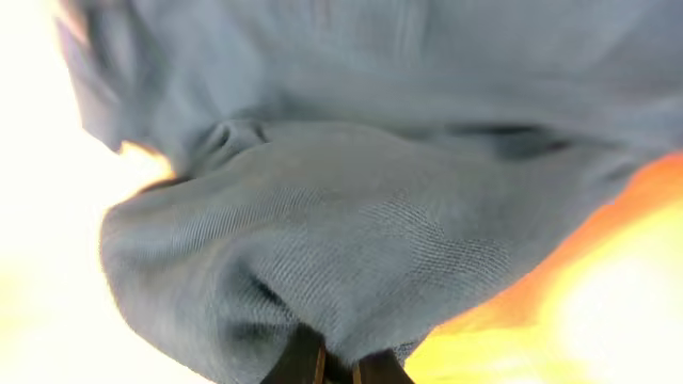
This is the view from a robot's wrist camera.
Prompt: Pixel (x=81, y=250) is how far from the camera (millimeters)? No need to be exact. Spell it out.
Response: Two hundred thirty-one millimetres

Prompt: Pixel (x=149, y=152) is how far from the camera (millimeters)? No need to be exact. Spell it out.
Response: Two hundred twenty-three millimetres

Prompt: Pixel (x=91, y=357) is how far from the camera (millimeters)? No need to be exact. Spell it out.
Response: Two hundred thirty-eight millimetres

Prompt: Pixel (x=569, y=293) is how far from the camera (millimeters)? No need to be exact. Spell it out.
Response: Two hundred forty-three millimetres

